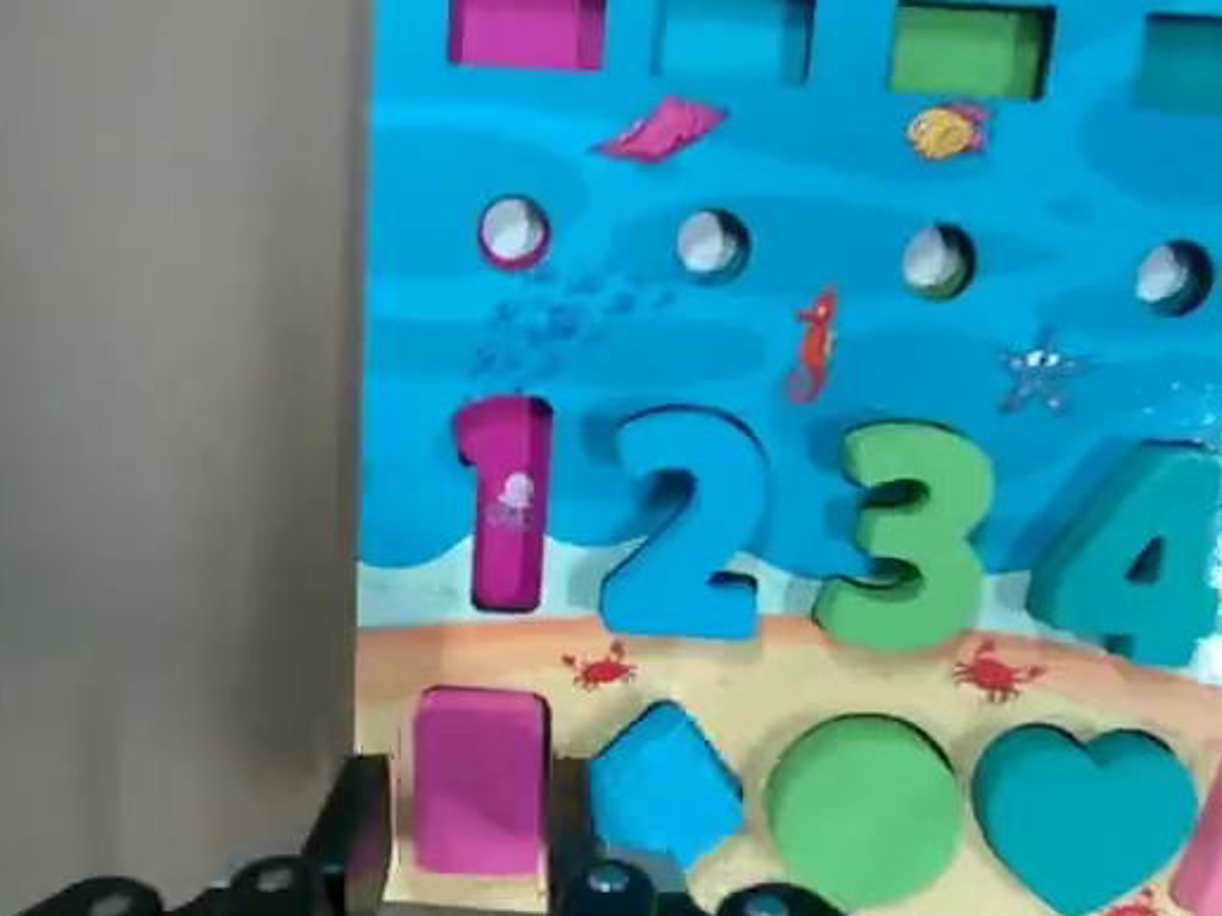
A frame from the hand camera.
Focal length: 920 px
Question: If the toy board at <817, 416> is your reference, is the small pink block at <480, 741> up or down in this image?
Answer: Down.

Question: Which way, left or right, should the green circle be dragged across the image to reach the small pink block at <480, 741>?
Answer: Left.

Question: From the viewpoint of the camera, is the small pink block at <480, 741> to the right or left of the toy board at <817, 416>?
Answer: Left.

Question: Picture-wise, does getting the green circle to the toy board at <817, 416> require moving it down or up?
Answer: Up.

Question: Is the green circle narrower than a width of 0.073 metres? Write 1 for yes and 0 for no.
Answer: 1

